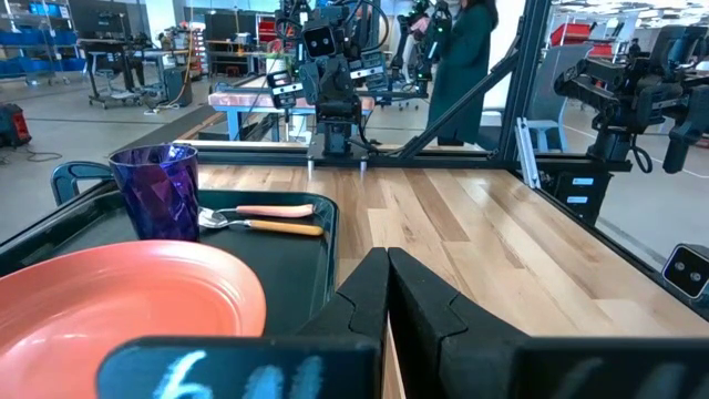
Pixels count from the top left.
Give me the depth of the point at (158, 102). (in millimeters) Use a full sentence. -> Relative to the camera, the point at (158, 102) sits at a depth of 4655 millimeters.
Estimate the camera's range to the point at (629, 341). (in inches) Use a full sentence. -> In this image, the depth of the point at (629, 341) is roughly 1.4 inches.
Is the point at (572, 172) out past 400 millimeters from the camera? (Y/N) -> Y
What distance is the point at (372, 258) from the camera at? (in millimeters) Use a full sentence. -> In this image, the depth of the point at (372, 258) is roughly 96 millimeters.
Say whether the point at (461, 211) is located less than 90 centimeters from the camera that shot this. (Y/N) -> Y
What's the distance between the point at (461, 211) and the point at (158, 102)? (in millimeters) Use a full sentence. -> The real-world distance between the point at (461, 211) and the point at (158, 102) is approximately 5103 millimeters.
